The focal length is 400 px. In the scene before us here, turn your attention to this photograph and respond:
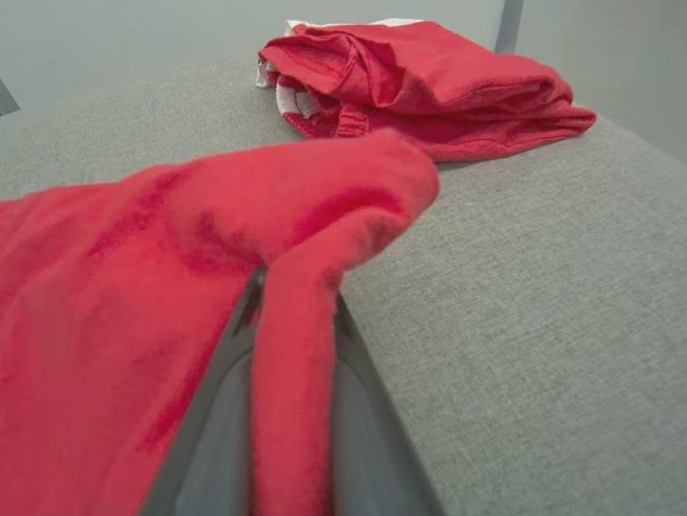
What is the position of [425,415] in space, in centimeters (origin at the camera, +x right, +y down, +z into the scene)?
(2.6, 5.2, 13.8)

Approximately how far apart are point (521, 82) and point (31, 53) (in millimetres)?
667

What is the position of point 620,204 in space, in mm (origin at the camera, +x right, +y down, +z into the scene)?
(123, -24, 197)

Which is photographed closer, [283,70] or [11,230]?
[11,230]

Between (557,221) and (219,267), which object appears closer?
(219,267)

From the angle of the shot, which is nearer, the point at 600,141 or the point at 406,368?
the point at 406,368

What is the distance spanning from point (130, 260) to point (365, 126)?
141 mm

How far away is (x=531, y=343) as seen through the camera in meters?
0.154

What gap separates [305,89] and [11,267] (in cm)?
18.2

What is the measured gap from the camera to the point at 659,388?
0.145 meters

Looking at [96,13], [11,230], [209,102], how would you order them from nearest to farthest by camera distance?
[11,230]
[209,102]
[96,13]

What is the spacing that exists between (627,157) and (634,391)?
0.129 m

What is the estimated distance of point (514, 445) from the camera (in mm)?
133

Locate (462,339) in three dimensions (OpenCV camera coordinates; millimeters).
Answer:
(42, 29, 154)

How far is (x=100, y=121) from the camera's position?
10.27 inches

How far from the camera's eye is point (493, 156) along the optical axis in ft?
0.730

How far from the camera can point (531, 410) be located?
0.140 m

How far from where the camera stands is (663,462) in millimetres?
132

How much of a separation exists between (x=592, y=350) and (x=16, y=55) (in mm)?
750

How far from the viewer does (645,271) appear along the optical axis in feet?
0.571

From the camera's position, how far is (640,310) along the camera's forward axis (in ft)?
0.536

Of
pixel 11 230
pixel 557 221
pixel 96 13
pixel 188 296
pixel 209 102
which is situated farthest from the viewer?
pixel 96 13

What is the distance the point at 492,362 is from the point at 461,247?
52mm
